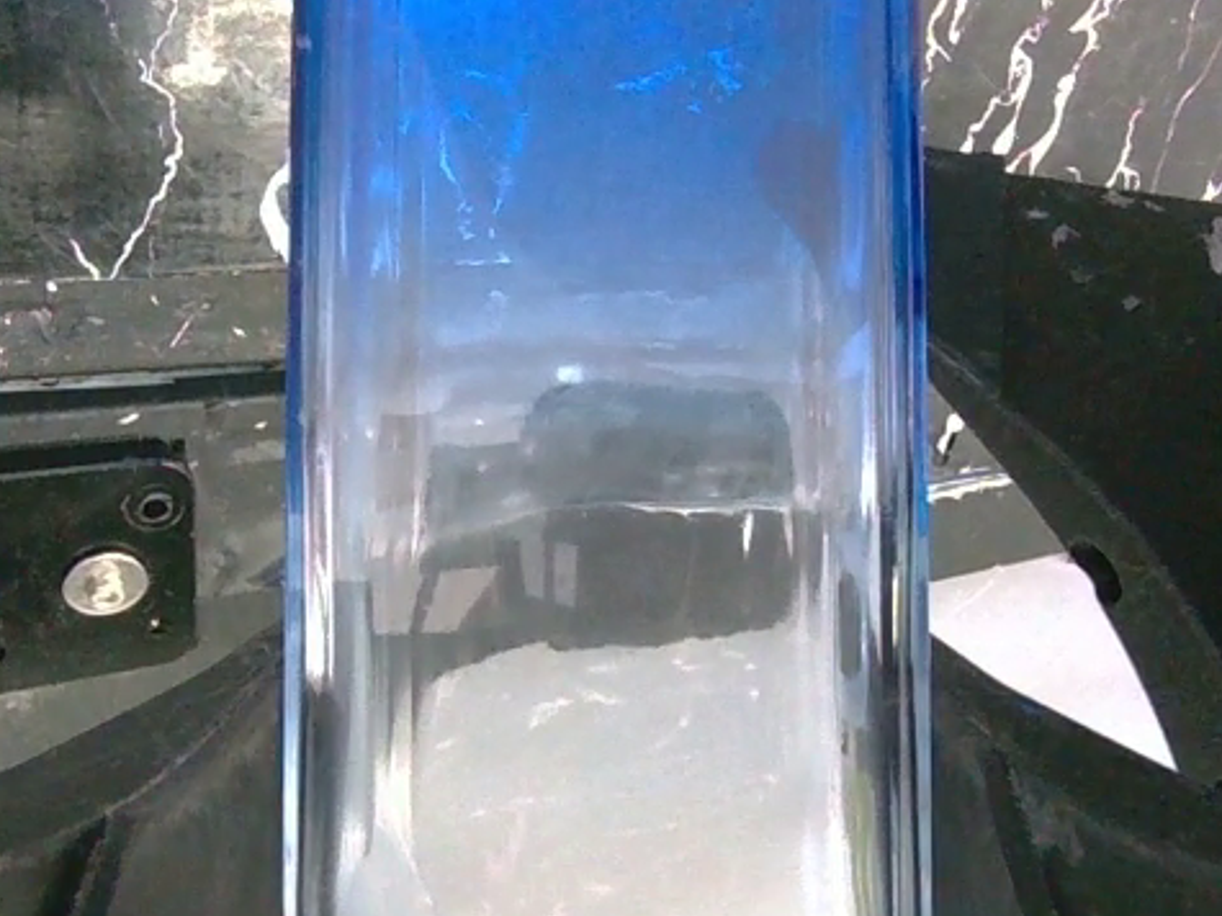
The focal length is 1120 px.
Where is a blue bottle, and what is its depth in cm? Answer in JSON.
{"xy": [603, 703], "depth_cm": 9.6}
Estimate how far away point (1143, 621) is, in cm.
13.5
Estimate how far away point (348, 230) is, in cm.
9.6
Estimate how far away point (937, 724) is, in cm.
10.1
